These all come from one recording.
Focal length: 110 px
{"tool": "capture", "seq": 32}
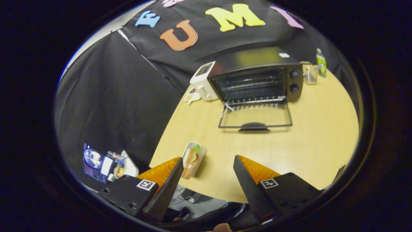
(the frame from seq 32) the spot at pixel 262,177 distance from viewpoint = 8.2 cm.
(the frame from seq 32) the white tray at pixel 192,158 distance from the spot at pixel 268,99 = 36.1 cm.
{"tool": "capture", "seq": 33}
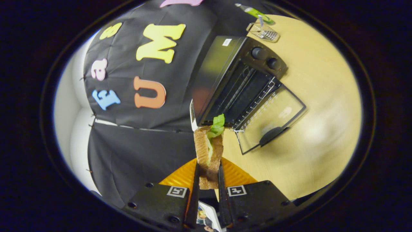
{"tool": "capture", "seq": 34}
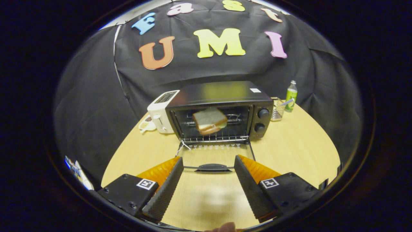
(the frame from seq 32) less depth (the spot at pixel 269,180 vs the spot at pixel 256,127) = The spot at pixel 269,180.
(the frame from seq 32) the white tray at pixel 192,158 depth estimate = 29.0 cm.
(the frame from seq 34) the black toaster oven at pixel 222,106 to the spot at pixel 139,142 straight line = 43.9 cm.
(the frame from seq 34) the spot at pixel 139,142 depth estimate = 42.7 cm.
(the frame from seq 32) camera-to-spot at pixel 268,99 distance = 35.2 cm.
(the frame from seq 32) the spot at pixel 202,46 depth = 59.7 cm.
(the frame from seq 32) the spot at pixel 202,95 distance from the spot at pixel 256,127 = 33.2 cm.
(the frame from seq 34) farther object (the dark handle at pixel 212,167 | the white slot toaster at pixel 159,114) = The white slot toaster.
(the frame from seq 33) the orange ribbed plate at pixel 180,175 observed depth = 9.1 cm.
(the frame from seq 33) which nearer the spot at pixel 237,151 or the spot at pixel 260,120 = The spot at pixel 260,120.
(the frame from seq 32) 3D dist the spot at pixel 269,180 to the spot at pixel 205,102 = 55.6 cm.
